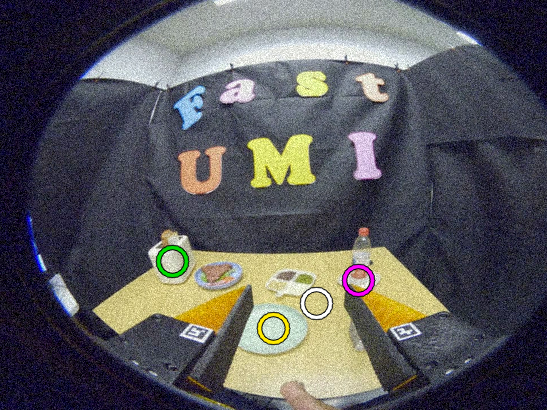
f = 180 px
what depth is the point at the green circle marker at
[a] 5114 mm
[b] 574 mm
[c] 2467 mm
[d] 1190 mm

b

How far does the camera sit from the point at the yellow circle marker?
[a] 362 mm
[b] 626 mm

a

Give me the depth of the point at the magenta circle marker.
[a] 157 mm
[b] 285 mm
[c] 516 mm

c

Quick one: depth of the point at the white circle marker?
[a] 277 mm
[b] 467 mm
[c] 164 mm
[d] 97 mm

b

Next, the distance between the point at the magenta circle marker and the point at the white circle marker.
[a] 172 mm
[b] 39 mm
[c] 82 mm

a

